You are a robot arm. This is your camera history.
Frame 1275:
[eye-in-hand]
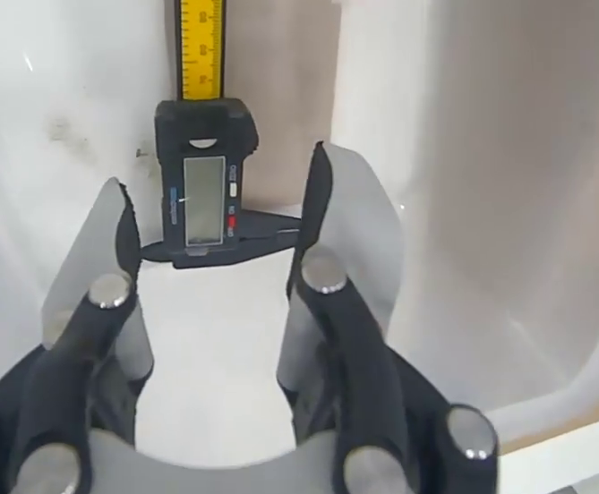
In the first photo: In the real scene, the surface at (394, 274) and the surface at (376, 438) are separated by 39 mm, point to point.
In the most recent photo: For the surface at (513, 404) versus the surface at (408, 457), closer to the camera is the surface at (408, 457).
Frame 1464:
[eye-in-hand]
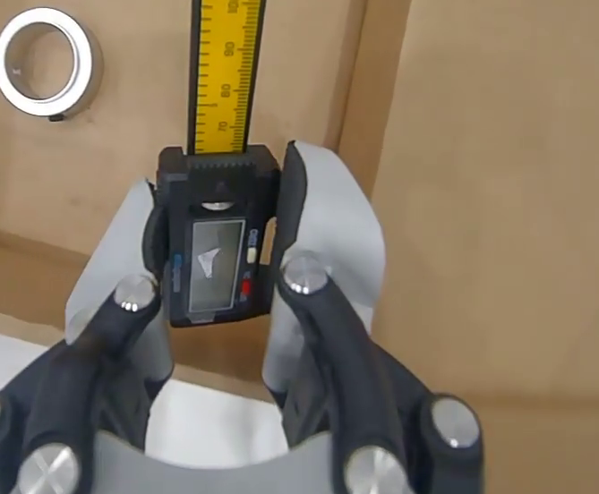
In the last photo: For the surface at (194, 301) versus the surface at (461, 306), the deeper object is the surface at (461, 306).
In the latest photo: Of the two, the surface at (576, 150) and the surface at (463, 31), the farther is the surface at (576, 150).
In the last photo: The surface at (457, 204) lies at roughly 142 mm from the camera.
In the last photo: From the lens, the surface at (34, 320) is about 140 mm away.
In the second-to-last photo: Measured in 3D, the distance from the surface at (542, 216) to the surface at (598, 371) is 48 mm.
